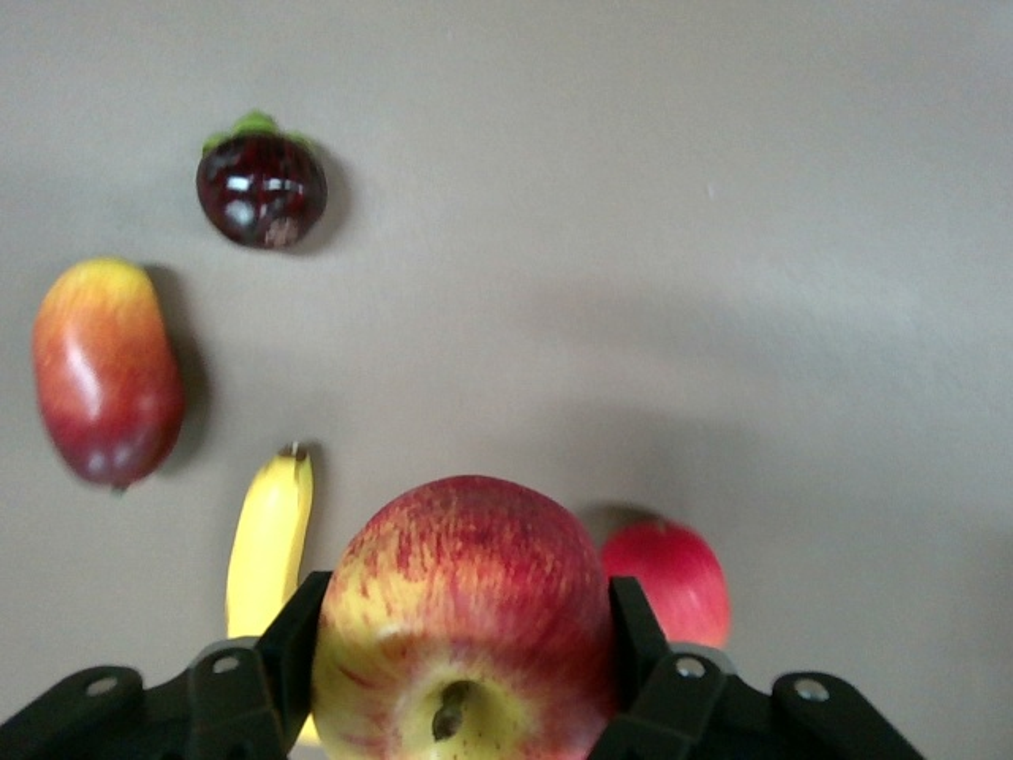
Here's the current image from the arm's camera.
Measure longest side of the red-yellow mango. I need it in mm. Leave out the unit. 114
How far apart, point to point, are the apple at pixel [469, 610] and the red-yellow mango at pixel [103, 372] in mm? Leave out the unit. 268
